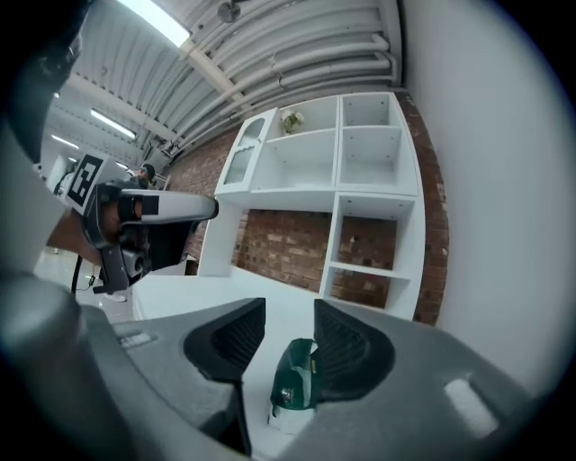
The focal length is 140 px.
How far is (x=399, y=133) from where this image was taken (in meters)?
0.418

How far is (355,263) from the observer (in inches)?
26.03

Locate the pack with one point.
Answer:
(295, 385)

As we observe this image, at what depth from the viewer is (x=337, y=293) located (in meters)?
0.667

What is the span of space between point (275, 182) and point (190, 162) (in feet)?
8.131

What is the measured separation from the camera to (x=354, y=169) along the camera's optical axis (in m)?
0.698

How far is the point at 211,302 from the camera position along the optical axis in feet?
1.533

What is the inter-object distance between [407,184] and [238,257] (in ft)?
3.698

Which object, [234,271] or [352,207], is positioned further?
[234,271]

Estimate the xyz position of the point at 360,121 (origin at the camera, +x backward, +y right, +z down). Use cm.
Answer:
(-66.9, 45.9, -69.5)

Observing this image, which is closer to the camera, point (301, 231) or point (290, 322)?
point (290, 322)

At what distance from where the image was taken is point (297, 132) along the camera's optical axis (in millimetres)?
828

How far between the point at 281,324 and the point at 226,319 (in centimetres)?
75.4

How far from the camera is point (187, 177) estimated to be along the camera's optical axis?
6.507ft

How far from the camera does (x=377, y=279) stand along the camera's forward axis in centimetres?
59.4

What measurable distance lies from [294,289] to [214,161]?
1886 millimetres

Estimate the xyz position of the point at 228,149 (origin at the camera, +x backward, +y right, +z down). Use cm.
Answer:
(-153.8, -78.9, -105.8)

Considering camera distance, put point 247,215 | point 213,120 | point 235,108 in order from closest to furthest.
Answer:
1. point 247,215
2. point 235,108
3. point 213,120
